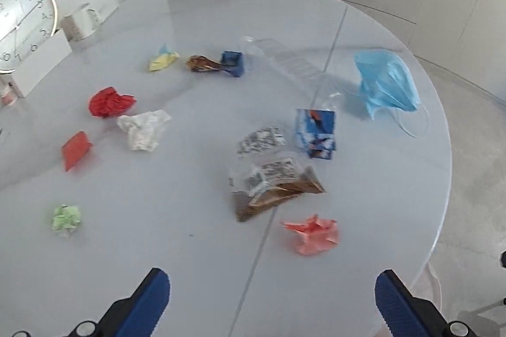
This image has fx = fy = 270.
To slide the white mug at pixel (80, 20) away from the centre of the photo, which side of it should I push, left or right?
right
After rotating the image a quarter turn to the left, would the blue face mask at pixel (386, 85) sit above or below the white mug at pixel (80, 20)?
above
